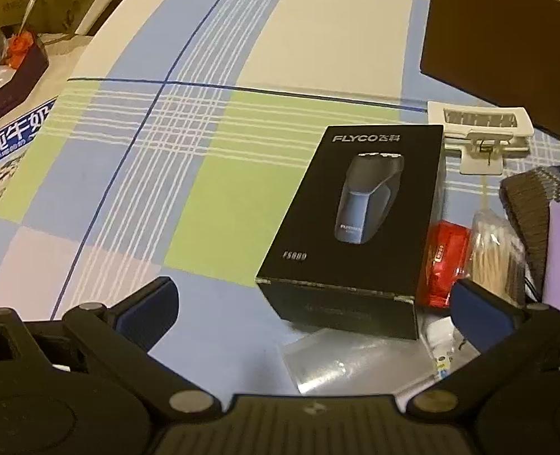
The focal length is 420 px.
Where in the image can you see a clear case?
(347, 356)

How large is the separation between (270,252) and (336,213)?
0.130 ft

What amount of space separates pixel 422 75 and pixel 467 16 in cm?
8.2

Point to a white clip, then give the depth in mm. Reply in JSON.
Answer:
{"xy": [482, 127], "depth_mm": 275}

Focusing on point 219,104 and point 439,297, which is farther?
point 219,104

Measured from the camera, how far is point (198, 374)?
0.244m

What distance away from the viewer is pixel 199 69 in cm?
37.1

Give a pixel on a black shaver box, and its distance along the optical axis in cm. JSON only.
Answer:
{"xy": [358, 217], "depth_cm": 20.9}

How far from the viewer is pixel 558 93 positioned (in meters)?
0.259

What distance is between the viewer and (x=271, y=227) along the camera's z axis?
0.287 meters

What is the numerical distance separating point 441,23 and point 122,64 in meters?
0.314

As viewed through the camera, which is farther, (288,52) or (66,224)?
(288,52)

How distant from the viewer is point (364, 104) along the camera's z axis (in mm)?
329

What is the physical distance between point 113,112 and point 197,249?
17.3 centimetres

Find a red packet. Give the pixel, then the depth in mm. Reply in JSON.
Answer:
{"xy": [446, 256], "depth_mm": 231}

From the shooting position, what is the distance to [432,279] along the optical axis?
0.229 m

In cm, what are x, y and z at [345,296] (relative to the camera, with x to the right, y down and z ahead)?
(2.9, 3.2, 18.7)

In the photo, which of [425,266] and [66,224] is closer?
[425,266]

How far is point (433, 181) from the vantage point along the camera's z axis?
0.210 m

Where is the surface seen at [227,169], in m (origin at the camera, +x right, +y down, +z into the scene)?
(-0.040, -0.044, 0.315)

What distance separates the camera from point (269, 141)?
1.060 feet
